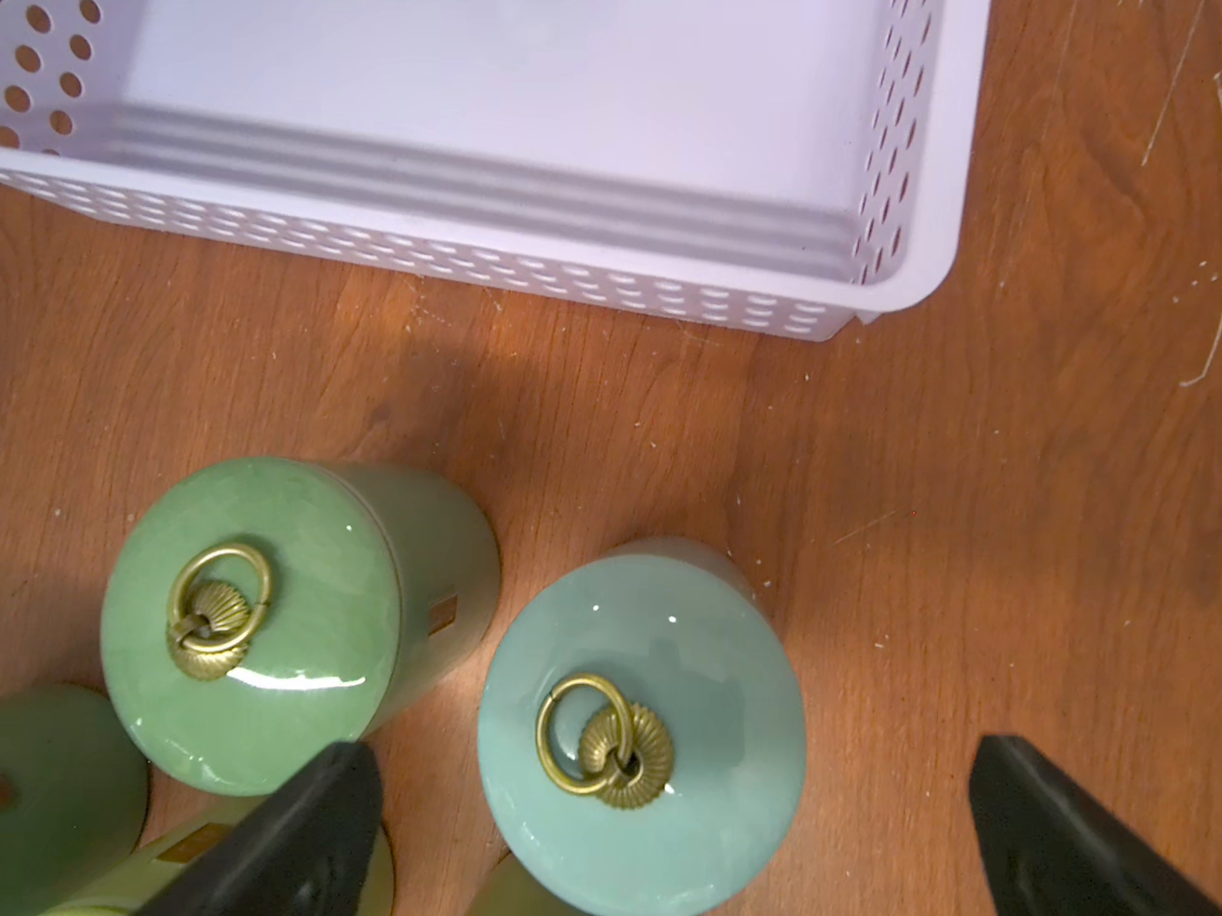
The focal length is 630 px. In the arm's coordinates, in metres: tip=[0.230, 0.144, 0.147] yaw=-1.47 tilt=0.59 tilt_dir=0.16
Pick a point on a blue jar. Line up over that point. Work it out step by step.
Blue jar: pixel (642, 734)
Going straight down, the gripper lands at: (696, 689)
Gap right in the image: about -0.011 m
Gap up in the image: about -0.008 m
Image right, in the arm's axes = (cos(yaw), sin(yaw)) = (cos(-1.47), sin(-1.47)) = (0.101, -0.995)
Image up, in the arm's axes = (-sin(yaw), cos(yaw)) = (0.995, 0.101)
Move = gap right * image right + gap up * image up = -0.011 * (0.101, -0.995) + (-0.008) * (0.995, 0.101) = (-0.009, 0.010) m
New position = tip + move = (0.230, 0.144) + (-0.009, 0.010) = (0.221, 0.154) m
Length of the move = sqrt((-0.009)^2 + 0.010^2) = 0.013 m
Lined up to begin with (within 0.02 m)? 0.013 < 0.02, so yes
